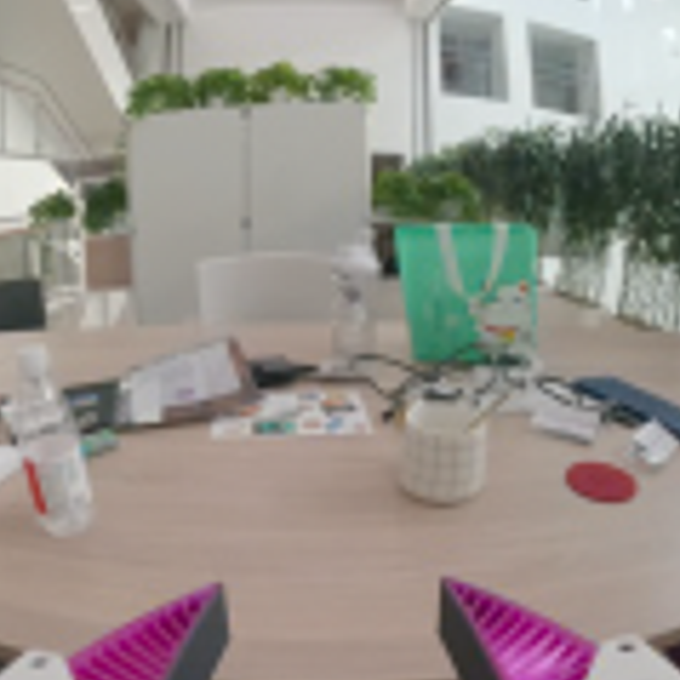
For pixel (x=671, y=625) versus pixel (x=225, y=511), closer to the camera is pixel (x=671, y=625).
The distance between the lens and the white cabinet near (x=248, y=174) is 293 cm.
Relative to the camera, pixel (x=162, y=105) sits at a depth of 276 cm.
Of pixel (x=448, y=265) and pixel (x=654, y=208), the one in front from the camera's view is pixel (x=448, y=265).
Pixel (x=442, y=471) sits 45 cm from the camera.
